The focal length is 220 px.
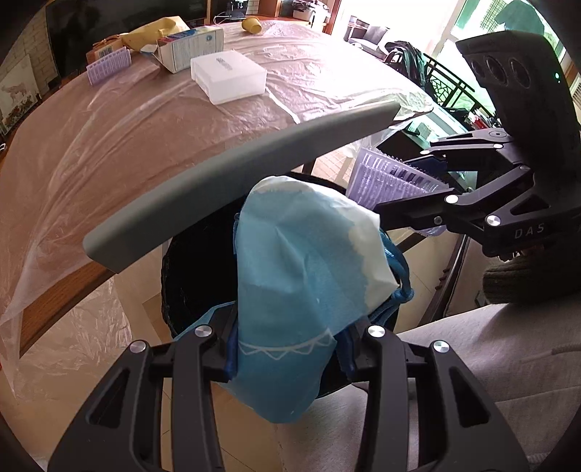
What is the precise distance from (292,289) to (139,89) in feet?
0.84

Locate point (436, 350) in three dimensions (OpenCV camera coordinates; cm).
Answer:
(5.4, 4.1, 5.9)

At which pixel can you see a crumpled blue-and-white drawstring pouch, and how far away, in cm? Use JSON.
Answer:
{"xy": [301, 276], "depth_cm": 8.0}

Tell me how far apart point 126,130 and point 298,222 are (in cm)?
16.7

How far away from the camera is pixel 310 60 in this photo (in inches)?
9.33

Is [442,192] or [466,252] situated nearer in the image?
[442,192]

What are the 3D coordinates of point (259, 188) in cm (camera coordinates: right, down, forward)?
(-1.2, -2.1, 9.5)

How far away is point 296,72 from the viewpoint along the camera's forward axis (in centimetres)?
20.7

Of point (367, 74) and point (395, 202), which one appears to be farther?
point (367, 74)

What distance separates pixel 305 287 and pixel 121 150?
0.529 feet

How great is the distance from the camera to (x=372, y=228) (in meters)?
0.09

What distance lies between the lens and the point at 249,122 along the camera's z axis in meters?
0.15

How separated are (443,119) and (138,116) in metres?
1.19

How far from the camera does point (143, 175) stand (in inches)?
4.65

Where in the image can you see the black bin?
(189, 276)

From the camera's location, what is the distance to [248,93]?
166mm

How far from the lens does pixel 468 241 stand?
836mm

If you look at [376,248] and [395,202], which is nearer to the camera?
[376,248]

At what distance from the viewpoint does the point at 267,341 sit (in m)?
0.08
